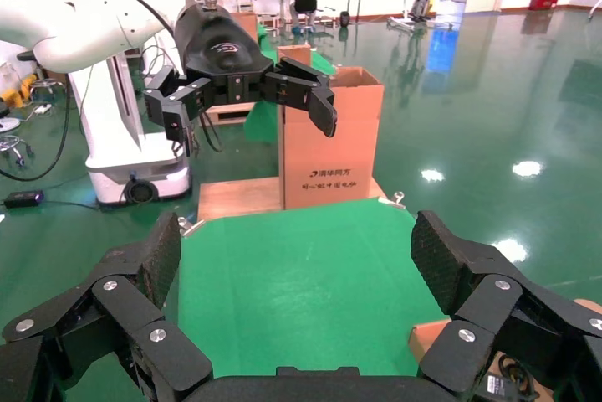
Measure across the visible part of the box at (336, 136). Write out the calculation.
Real size ≈ 42.3 cm
Endpoints: (278, 139), (377, 135)
Size in pixels = sqrt((377 - 278)^2 + (139 - 135)^2) = 99 px
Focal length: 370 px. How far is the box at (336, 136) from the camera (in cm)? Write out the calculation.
Distance = focal length * real size / size in pixels = 370 * 42.3 / 99 = 158.1 cm
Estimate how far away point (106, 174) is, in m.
2.125
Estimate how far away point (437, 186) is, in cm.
209.5
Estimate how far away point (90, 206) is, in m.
2.243
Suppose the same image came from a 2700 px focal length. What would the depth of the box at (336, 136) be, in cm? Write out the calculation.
Distance = focal length * real size / size in pixels = 2700 * 42.3 / 99 = 1153.6 cm
